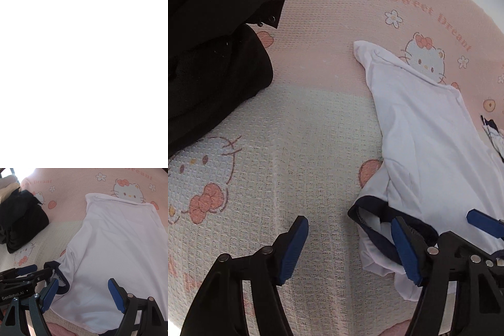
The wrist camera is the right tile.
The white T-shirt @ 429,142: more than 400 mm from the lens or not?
No.
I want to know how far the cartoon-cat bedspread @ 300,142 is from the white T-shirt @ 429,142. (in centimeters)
19
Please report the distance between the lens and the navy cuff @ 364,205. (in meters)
0.14
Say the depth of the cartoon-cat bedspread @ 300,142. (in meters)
0.18
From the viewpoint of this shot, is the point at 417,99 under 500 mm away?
Yes.
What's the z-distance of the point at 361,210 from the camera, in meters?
0.14
